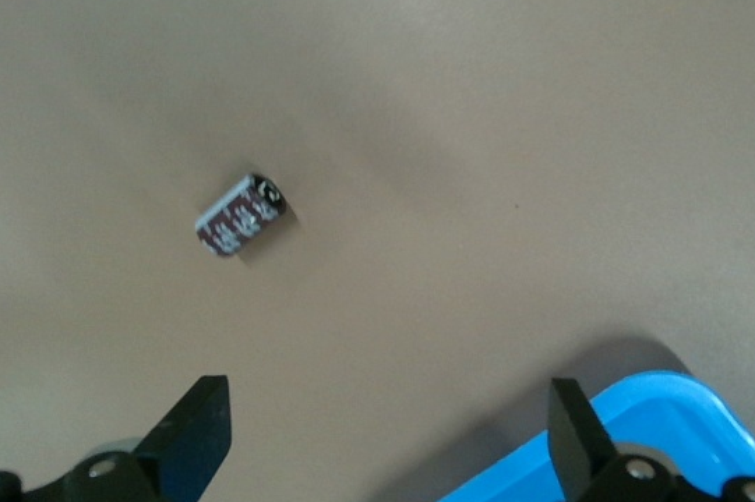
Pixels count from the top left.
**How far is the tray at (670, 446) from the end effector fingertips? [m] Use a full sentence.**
The tray at (670, 446) sits 0.220 m from the gripper's fingertips.

